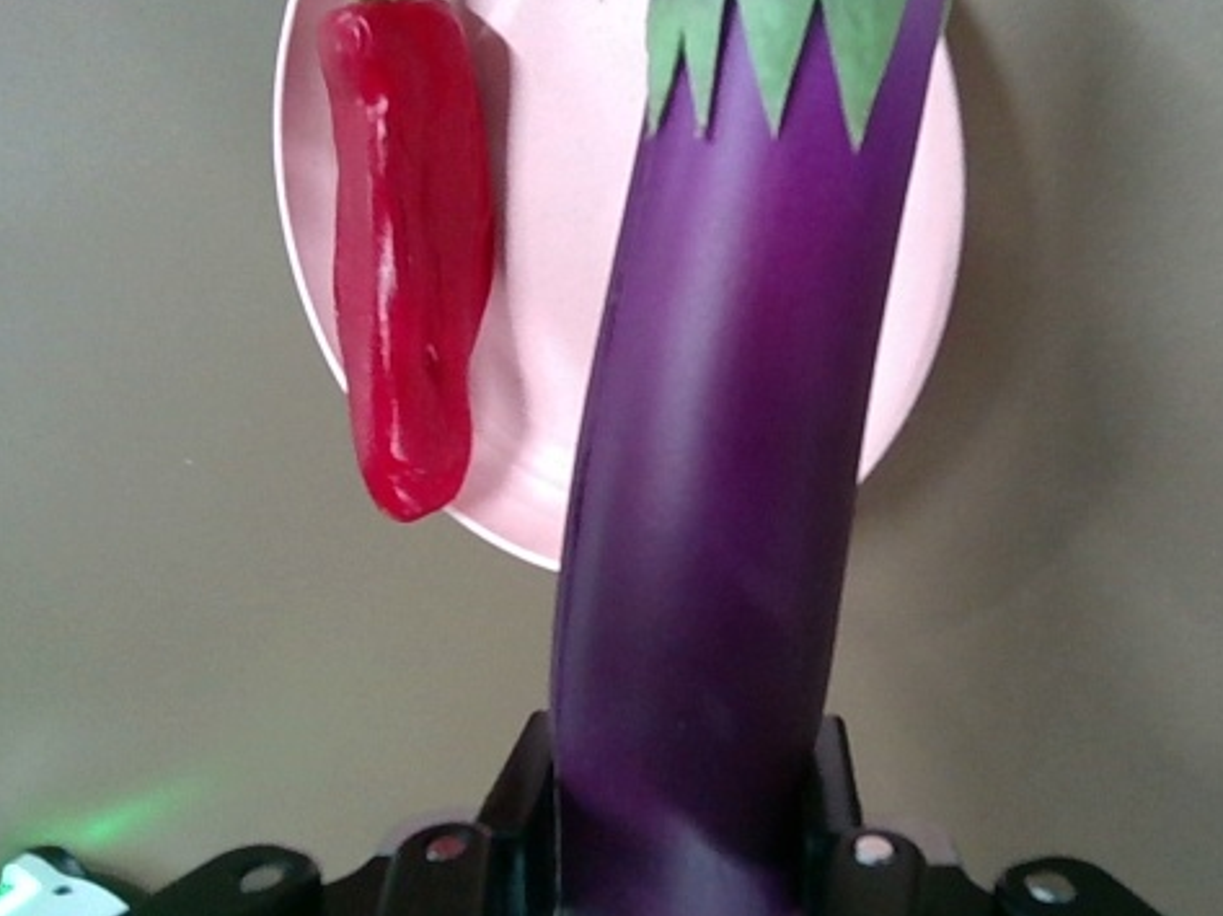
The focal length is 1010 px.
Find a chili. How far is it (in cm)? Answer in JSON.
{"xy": [409, 239], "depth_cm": 24.9}
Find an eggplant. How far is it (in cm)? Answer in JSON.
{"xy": [714, 575], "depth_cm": 12.1}
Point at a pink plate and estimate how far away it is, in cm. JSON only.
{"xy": [531, 32], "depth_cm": 25.9}
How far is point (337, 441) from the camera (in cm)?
33.7
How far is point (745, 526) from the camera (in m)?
0.120
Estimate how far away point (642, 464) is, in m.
0.121
